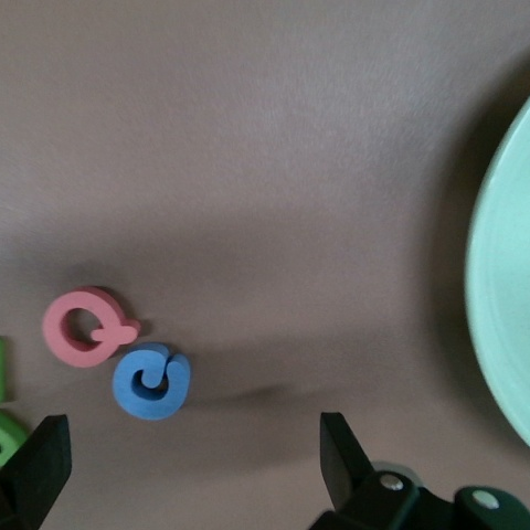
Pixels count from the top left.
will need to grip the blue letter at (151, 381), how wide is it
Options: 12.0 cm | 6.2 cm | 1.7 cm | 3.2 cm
3.2 cm
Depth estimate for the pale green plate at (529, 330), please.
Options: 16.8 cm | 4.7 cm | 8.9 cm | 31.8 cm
16.8 cm
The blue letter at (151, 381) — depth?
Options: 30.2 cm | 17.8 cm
17.8 cm
